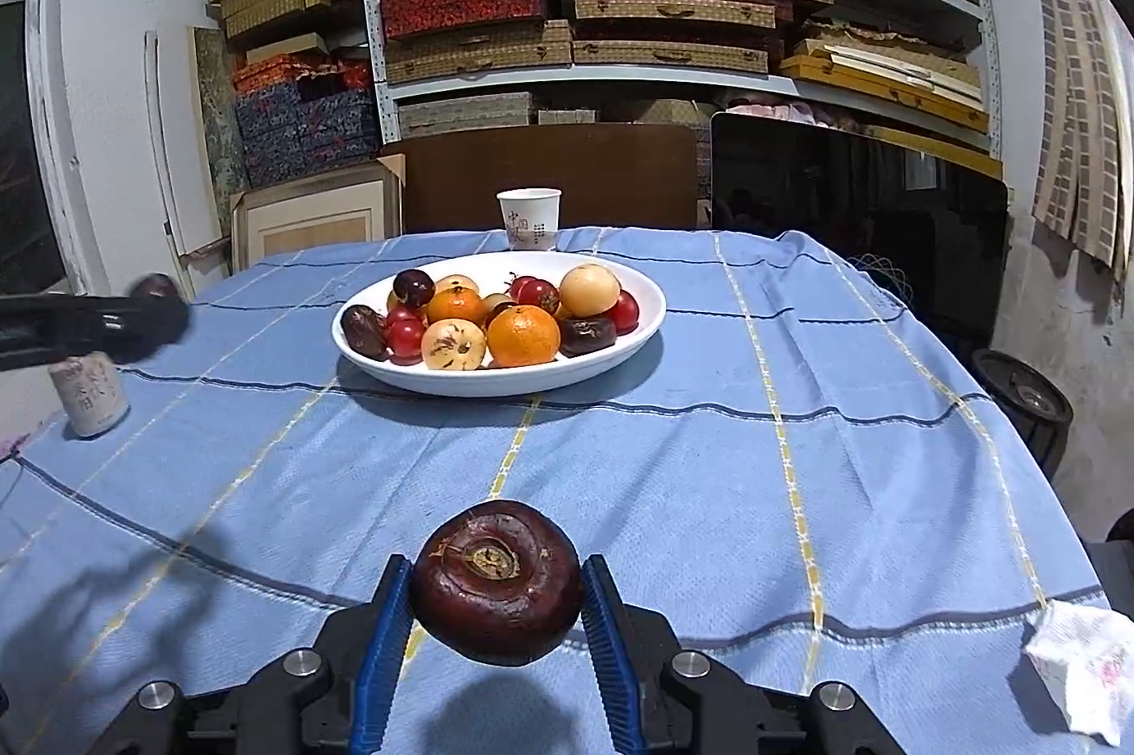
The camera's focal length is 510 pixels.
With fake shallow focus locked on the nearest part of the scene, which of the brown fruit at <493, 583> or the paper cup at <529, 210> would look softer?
the paper cup
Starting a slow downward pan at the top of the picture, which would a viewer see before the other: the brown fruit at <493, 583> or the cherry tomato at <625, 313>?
the cherry tomato
